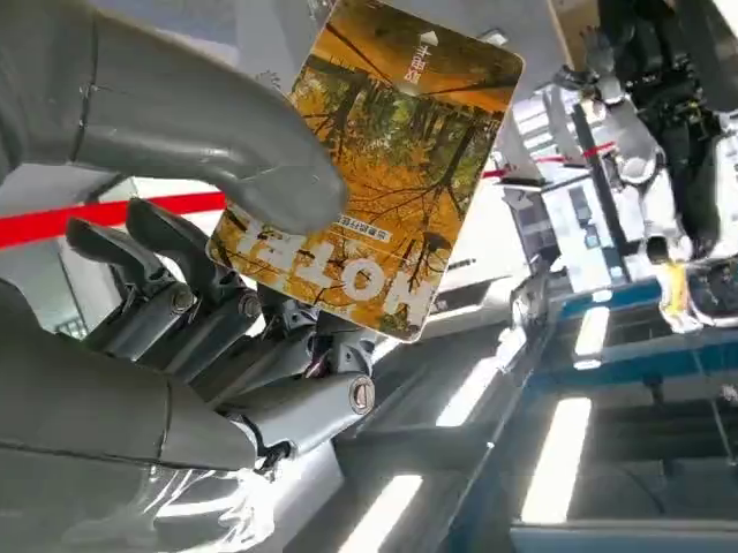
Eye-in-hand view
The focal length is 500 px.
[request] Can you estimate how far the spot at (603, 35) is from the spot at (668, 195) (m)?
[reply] 0.56
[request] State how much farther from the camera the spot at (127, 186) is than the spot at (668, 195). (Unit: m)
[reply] 1.55
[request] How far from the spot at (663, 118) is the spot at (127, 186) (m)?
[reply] 2.96
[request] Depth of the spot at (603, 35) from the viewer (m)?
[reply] 1.67
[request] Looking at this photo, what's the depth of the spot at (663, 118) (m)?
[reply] 1.74
